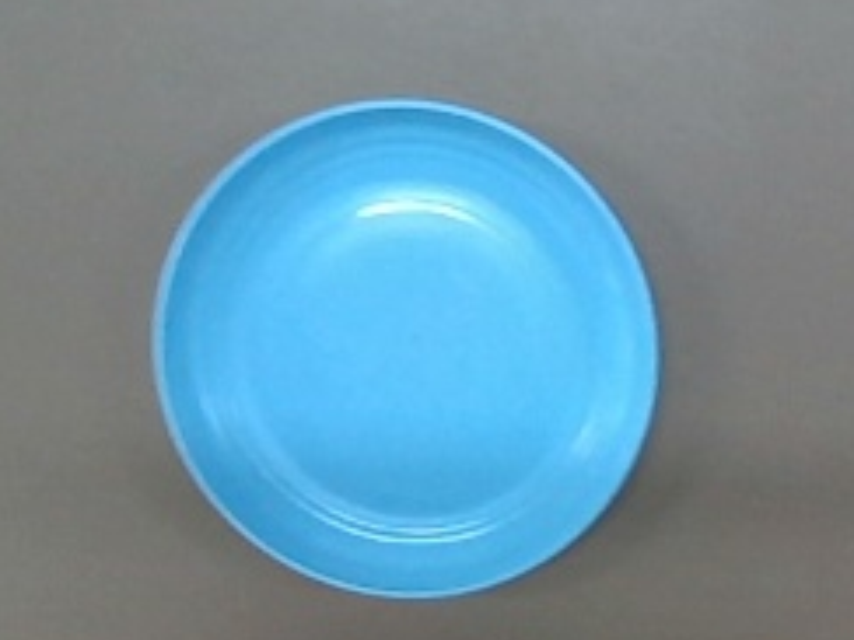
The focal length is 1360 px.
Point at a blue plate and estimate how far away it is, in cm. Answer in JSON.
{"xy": [407, 358], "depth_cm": 55.4}
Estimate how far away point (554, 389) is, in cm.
55.4
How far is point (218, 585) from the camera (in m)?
0.58
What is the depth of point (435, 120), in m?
0.52
